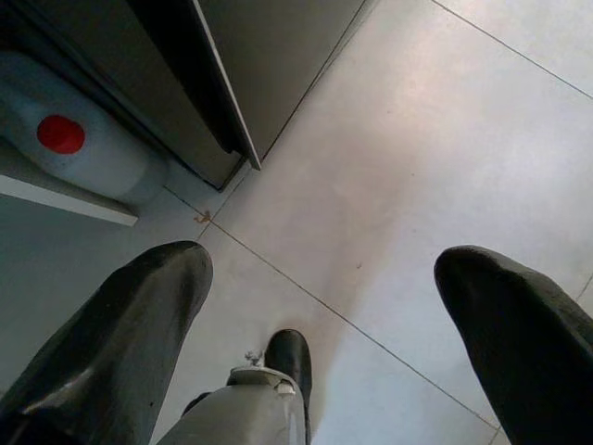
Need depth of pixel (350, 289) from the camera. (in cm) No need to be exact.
That's 62 cm.
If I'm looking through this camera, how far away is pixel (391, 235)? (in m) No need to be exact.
Its depth is about 0.63 m.
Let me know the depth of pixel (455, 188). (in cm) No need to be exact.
I'd say 64 cm.
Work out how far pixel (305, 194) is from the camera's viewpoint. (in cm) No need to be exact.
Depth: 64 cm.
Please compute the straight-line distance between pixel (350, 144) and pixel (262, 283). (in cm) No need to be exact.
The distance is about 28 cm.
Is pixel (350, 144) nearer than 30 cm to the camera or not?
no
